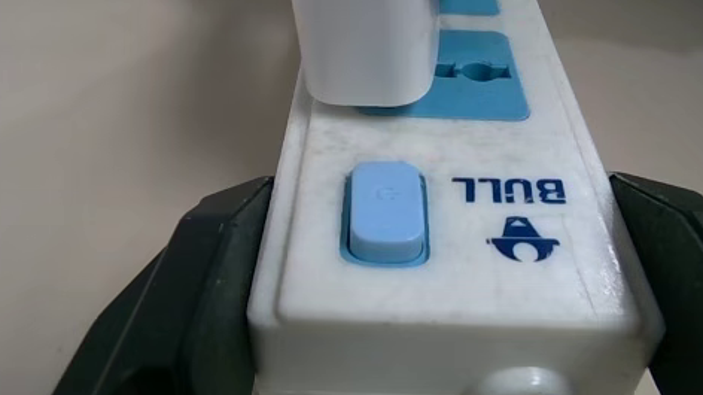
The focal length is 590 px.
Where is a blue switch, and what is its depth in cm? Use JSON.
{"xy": [387, 200], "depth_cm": 8.9}
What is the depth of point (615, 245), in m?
0.087
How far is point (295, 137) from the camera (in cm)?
10.5
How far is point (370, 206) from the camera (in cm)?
8.8
